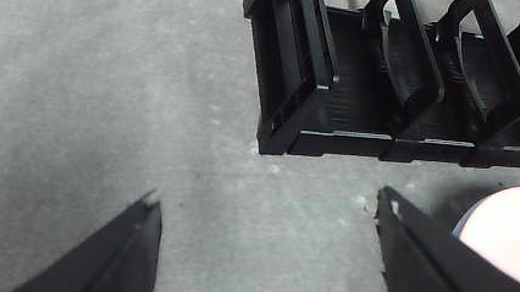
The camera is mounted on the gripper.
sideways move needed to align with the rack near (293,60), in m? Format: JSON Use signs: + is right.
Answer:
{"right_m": 0.012}
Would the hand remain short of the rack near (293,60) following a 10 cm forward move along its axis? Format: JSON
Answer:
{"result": true}
